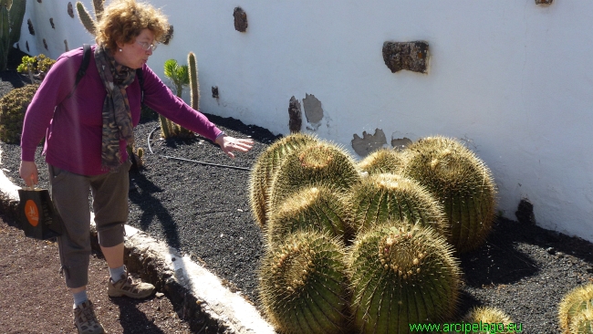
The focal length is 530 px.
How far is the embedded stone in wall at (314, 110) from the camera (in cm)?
564.8
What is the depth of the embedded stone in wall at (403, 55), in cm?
437.1
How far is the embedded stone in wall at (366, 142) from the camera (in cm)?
498.4
